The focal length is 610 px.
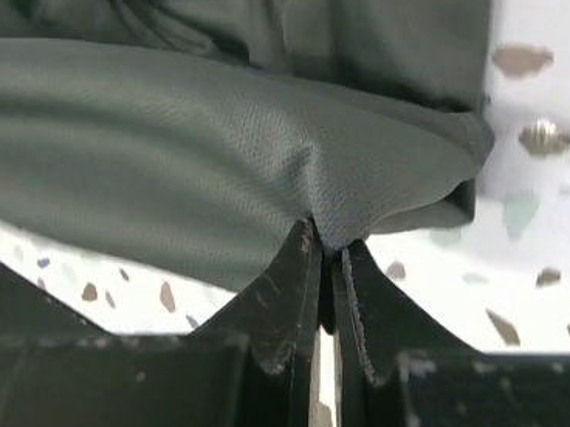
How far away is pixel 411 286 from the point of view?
0.27 m

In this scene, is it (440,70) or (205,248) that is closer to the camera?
(205,248)

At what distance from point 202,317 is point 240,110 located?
0.23 m

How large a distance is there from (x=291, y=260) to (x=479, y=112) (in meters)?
0.13

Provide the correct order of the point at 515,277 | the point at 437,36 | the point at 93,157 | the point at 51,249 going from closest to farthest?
the point at 93,157
the point at 437,36
the point at 515,277
the point at 51,249

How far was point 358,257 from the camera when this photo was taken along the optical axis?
0.12 meters

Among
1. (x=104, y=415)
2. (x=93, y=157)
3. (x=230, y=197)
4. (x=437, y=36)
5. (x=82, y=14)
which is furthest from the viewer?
(x=82, y=14)

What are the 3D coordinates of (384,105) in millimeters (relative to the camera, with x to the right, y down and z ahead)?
(31, -34, 186)

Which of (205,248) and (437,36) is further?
(437,36)

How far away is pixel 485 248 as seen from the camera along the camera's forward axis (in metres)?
0.24

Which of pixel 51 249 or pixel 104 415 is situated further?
pixel 51 249

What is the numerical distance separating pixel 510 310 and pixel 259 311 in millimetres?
181

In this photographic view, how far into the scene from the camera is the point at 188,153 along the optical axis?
0.541 ft

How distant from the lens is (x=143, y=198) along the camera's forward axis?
181 mm

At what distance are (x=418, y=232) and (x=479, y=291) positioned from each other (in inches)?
1.34

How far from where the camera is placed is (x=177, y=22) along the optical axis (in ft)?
0.91

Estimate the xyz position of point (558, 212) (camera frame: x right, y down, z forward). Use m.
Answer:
(0.100, 0.000, 0.217)

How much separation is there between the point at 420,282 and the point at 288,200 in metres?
0.14

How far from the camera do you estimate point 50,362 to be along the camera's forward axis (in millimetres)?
35

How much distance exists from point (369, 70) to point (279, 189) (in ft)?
0.32

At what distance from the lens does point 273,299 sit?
96 millimetres

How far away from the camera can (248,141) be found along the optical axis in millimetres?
147

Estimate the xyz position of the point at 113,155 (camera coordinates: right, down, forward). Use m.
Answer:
(-0.049, -0.017, 0.180)
